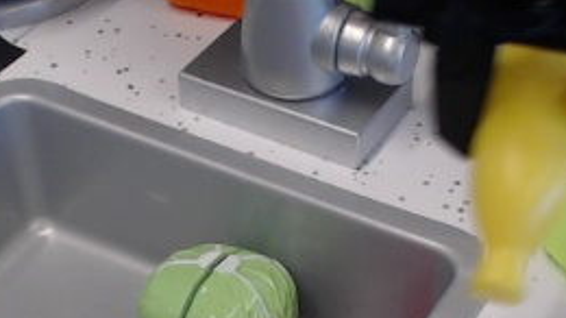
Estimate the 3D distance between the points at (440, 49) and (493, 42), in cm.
1.4
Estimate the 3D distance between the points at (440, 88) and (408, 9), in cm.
2.3
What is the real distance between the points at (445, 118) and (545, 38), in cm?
3.6
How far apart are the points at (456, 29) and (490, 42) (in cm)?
1.1
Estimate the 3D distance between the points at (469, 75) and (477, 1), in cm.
2.0
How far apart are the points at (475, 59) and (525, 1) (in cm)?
2.1
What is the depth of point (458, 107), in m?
0.364
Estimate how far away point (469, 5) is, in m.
0.341
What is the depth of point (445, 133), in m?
0.374
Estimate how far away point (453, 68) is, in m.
0.352
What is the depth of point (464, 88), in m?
0.357
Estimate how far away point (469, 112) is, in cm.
36.5
